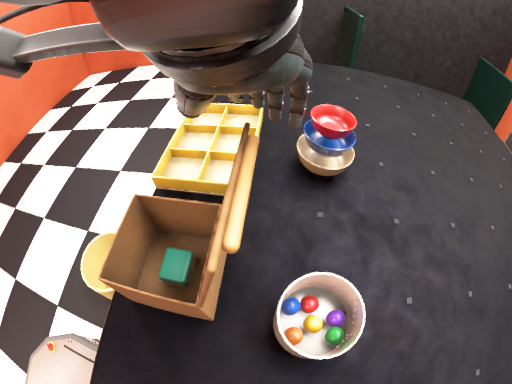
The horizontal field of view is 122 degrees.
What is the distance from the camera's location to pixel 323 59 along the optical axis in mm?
1459

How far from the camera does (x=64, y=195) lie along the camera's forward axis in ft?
4.50

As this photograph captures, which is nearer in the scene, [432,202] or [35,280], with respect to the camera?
[432,202]

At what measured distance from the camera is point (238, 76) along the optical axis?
0.08m

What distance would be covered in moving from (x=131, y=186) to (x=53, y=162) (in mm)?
1048

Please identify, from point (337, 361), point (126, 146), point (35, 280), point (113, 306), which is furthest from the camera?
point (126, 146)

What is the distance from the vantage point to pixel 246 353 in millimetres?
267

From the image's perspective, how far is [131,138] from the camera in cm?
174.2

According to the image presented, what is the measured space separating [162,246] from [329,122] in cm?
36.9

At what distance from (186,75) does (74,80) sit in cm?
406.2

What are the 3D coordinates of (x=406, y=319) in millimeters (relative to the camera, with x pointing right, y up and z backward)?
(230, -195, -281)

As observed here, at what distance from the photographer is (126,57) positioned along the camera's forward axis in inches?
106.71

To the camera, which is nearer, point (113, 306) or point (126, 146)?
point (113, 306)

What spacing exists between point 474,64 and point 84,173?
124.17 inches

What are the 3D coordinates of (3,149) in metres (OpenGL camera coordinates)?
(-2.932, 0.493, -1.641)

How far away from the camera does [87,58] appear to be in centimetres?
267.8

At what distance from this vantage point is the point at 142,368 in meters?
0.24

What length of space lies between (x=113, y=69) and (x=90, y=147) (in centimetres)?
201.2

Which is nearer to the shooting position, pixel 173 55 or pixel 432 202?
pixel 173 55

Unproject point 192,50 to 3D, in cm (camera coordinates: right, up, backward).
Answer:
(-2.0, 4.5, -6.5)

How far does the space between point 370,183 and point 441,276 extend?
0.767 ft

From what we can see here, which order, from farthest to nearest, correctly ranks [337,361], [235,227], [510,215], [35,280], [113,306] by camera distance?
[35,280] > [510,215] > [113,306] > [337,361] > [235,227]

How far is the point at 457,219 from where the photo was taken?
1.277 ft
